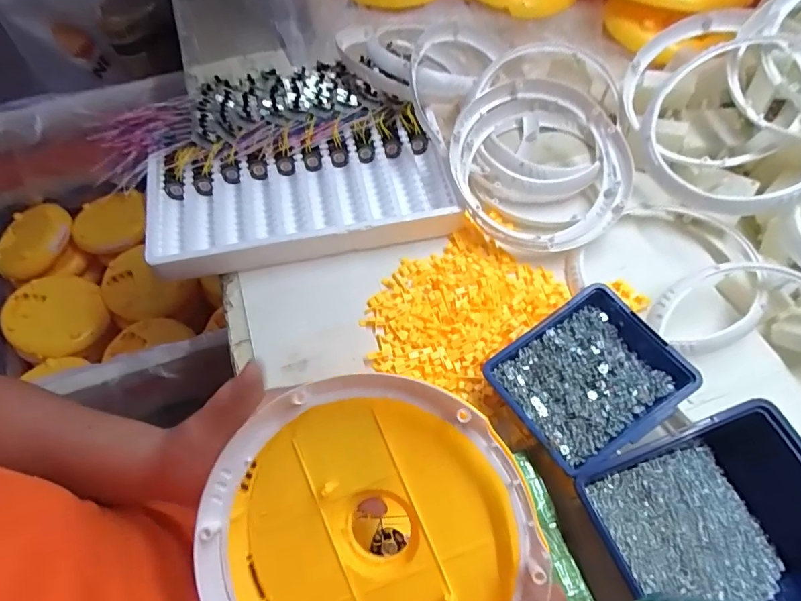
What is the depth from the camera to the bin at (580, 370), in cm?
40.3
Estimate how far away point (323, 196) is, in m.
0.491
